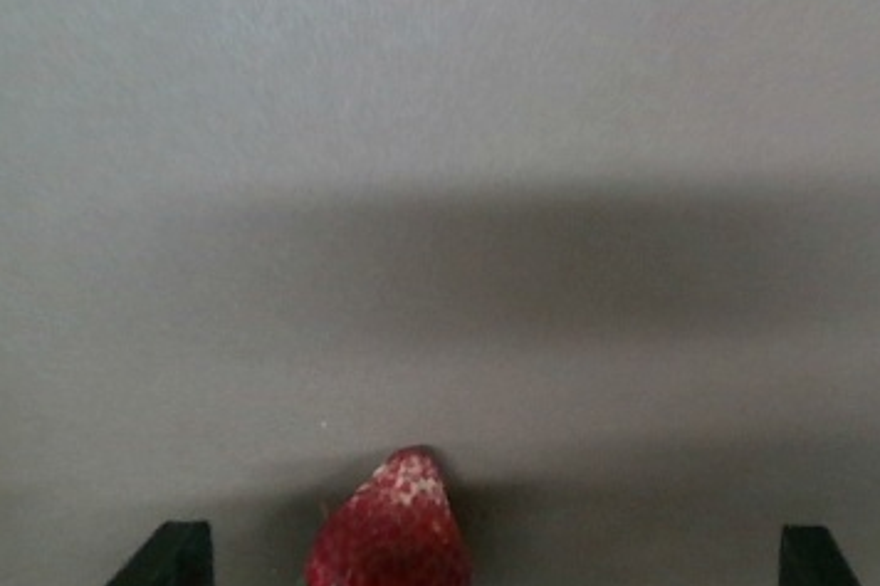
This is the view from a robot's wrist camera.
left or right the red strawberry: left
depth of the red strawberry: 16.9 cm
